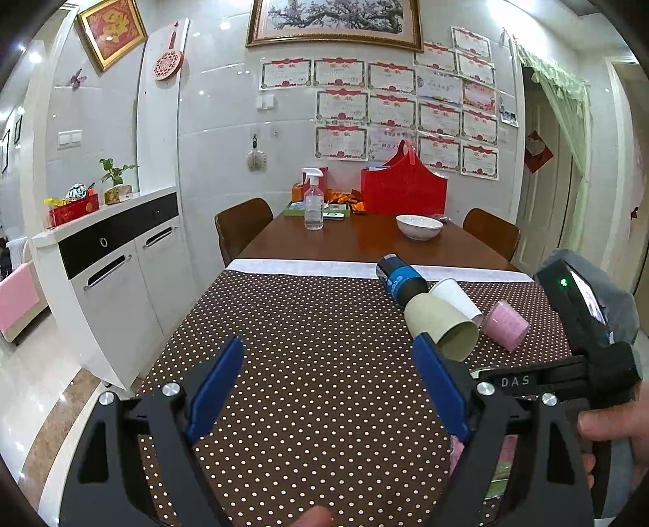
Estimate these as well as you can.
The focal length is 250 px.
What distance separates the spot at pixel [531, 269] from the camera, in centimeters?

178.9 centimeters

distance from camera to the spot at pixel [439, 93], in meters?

1.001 meters

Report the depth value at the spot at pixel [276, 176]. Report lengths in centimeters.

124.9 centimeters

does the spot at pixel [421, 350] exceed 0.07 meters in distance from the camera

yes

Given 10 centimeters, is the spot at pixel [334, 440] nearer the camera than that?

no

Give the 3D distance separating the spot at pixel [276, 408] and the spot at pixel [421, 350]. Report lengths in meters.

0.207 meters

